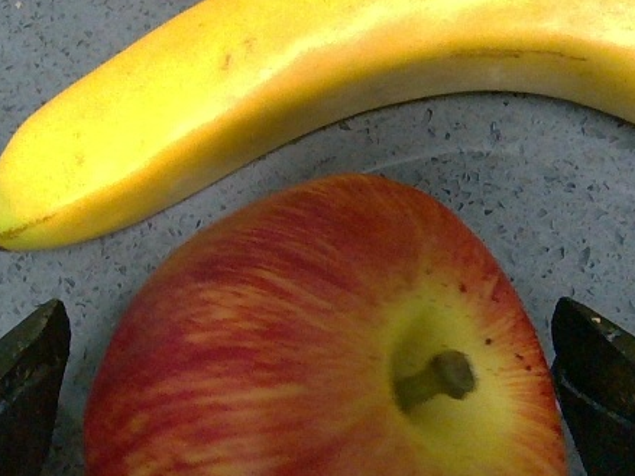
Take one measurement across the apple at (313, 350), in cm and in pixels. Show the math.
True size: about 6.4 cm
Edge pixels: (107, 350), (541, 350)
Size in pixels = 541 - 107 = 434 px
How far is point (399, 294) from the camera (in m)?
0.08
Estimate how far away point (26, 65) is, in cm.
18.2
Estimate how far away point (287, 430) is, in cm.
6.6
